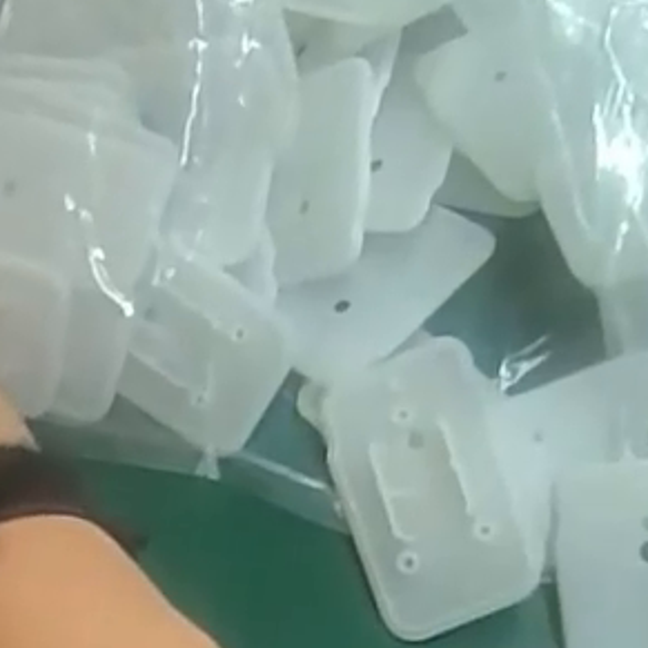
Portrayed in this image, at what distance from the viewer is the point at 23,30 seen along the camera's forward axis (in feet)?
1.213

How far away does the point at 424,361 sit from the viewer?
0.324m

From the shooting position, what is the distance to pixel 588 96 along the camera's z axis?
1.043 feet

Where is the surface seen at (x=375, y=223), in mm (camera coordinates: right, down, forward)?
(15, -29, 357)

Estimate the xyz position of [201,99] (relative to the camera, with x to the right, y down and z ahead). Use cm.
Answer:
(-3.4, -6.2, 34.2)

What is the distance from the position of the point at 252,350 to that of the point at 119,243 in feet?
0.152

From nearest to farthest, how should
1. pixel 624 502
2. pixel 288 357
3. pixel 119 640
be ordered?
1. pixel 119 640
2. pixel 624 502
3. pixel 288 357

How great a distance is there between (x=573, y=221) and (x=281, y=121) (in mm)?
91

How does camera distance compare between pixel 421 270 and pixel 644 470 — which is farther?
pixel 421 270

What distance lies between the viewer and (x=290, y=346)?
1.114ft

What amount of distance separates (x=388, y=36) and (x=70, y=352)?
0.130 meters

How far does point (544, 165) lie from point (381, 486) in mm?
96

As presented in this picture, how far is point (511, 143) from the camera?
347mm

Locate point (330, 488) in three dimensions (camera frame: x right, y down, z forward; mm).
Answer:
(2, 42, 324)

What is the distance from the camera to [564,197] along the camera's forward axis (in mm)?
324

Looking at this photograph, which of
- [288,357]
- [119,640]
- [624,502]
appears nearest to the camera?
[119,640]

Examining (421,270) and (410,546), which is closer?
(410,546)

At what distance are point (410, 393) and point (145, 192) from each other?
0.091m

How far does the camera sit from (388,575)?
30.8 centimetres

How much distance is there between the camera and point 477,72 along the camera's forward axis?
1.204ft

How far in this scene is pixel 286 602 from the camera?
32.1 centimetres

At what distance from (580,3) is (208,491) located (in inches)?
6.47

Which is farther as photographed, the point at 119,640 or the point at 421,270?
the point at 421,270
